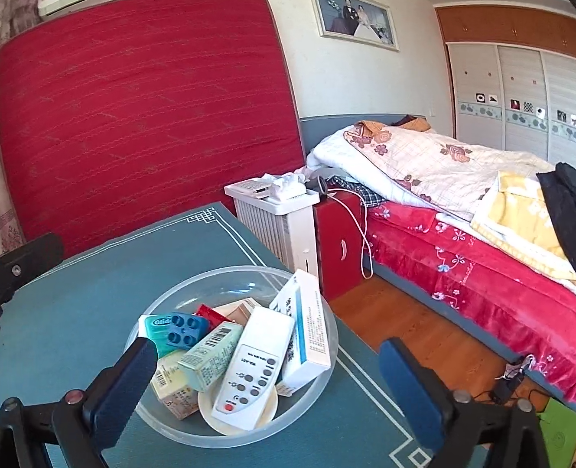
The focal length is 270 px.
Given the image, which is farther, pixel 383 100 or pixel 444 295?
pixel 383 100

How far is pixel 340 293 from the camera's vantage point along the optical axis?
132.5cm

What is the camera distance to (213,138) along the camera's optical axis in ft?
4.34

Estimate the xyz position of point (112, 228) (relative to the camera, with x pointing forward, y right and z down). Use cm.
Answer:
(110.7, -85.6, -4.8)

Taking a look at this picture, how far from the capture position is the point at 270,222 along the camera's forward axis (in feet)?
3.56

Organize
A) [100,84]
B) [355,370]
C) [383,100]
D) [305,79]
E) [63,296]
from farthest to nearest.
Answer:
1. [383,100]
2. [305,79]
3. [100,84]
4. [63,296]
5. [355,370]

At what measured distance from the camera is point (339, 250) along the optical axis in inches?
48.33

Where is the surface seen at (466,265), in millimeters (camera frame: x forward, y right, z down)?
(935, 755, 110)

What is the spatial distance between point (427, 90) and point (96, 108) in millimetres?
3361

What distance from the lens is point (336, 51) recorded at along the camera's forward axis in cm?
188.1

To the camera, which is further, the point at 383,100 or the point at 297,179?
the point at 383,100

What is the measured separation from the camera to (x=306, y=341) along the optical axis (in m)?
0.19

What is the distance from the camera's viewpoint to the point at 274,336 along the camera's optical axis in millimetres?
201

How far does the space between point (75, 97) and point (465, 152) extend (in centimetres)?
207.9

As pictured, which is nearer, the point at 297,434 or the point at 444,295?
the point at 297,434

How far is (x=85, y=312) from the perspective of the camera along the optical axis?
333 mm

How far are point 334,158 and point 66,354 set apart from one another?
59.67 inches

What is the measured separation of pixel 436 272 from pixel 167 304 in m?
1.13

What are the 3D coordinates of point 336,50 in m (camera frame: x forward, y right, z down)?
(1.876, 0.445, -1.596)

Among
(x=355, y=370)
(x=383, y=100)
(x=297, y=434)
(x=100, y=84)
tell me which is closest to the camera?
(x=297, y=434)

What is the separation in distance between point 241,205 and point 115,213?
0.63 metres

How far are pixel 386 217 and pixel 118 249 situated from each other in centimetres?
118.7

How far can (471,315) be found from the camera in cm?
91.0
